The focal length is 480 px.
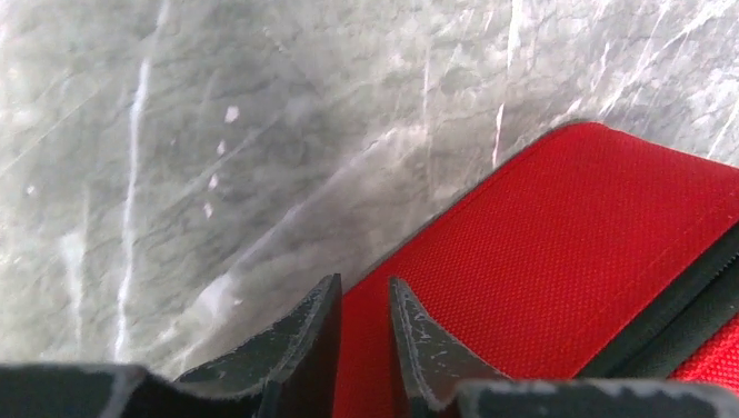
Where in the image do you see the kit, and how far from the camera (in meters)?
(581,250), 0.149 meters

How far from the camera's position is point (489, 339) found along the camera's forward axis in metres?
0.139

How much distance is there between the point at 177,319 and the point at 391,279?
7.2 centimetres

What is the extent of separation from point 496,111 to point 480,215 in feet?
0.131

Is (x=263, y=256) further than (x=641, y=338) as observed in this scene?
Yes

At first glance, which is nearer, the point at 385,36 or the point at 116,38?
the point at 116,38

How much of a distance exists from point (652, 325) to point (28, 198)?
0.163 m

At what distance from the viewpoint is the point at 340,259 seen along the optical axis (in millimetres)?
175

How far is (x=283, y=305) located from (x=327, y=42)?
9.0 cm

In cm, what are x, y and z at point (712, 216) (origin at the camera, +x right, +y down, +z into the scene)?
(10.3, 0.2, 13.9)

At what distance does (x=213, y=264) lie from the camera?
0.499ft

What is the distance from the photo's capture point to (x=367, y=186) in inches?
6.61

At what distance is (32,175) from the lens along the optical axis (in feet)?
0.393

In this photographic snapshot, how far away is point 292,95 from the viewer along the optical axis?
0.469 ft

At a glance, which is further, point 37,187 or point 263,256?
point 263,256

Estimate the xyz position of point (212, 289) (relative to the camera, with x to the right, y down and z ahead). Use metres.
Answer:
(-0.051, 0.026, 0.156)

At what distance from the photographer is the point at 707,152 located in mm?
270

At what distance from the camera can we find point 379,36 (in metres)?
0.148
